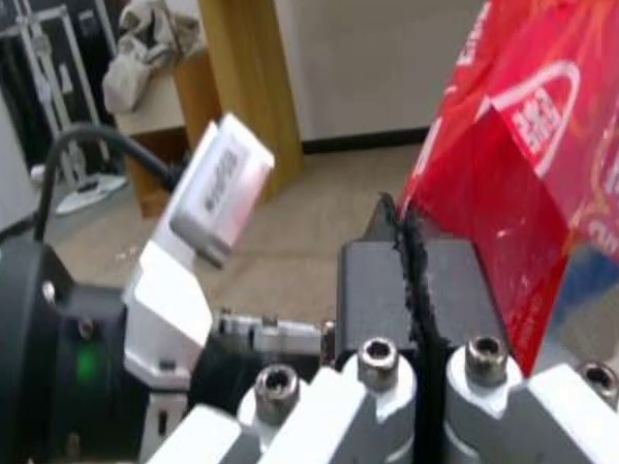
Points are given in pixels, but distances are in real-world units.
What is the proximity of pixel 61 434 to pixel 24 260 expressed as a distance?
0.044m

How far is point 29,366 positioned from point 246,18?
1.864 m

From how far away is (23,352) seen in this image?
0.525ft

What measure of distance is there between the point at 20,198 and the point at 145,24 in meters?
1.173

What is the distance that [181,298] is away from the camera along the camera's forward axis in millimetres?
183

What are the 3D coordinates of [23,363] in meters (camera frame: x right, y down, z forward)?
(-0.086, 0.030, 0.159)

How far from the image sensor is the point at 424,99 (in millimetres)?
1854

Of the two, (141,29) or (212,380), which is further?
(141,29)

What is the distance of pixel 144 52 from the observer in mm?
1859

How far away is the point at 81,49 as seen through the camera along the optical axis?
9.541 ft

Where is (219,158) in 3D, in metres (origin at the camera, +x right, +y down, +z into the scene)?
(-0.033, -0.021, 0.194)

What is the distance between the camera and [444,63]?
1765 millimetres

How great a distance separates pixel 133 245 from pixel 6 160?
1.075 m

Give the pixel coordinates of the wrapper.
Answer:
(600, 63)

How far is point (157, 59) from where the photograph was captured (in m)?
1.856

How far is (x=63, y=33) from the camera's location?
9.297ft

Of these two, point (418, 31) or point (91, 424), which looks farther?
point (418, 31)
